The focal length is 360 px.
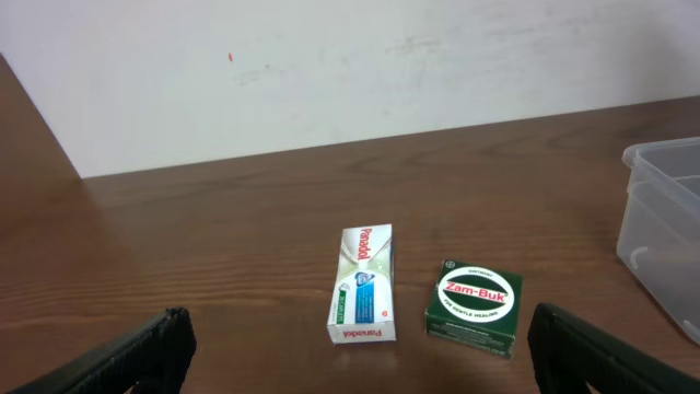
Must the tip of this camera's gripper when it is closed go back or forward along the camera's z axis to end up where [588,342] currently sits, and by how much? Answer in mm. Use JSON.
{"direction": "back", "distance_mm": 24}

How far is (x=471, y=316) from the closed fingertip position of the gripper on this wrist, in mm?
190

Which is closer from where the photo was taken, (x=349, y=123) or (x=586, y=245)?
(x=586, y=245)

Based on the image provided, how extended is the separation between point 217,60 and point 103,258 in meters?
0.33

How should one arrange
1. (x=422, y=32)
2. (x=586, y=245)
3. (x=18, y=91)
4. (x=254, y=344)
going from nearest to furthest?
(x=254, y=344), (x=586, y=245), (x=422, y=32), (x=18, y=91)

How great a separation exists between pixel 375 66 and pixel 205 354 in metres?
0.45

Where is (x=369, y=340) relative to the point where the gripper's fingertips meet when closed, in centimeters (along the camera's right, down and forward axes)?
(1.4, 7.6, 17.7)

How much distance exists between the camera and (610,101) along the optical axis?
22.47 inches

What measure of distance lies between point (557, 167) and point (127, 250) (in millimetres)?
548

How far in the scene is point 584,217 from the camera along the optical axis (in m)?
0.36

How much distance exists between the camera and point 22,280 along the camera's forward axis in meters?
0.41

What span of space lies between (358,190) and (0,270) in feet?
1.50

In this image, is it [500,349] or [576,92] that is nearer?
[500,349]

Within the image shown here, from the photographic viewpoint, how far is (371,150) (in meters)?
0.57

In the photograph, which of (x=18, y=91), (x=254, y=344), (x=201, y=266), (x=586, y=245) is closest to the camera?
(x=254, y=344)

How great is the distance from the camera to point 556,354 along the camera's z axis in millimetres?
82

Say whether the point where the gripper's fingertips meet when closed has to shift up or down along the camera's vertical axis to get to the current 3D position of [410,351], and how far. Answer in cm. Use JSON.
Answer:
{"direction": "down", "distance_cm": 8.2}

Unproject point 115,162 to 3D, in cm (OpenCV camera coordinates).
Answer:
(-43.1, -6.4, 64.1)

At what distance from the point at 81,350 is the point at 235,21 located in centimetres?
45.3

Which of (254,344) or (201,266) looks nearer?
(254,344)

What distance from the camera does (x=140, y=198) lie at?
550 millimetres

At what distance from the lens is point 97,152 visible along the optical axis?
63.1 cm

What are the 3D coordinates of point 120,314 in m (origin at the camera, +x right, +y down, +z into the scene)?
(-0.225, 0.114, 0.343)

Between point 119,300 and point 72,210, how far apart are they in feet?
0.94

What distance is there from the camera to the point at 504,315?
25.1cm

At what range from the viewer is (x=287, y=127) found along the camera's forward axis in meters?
0.60

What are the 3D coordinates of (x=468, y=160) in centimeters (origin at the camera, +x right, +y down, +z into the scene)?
(16.4, -5.3, 49.8)
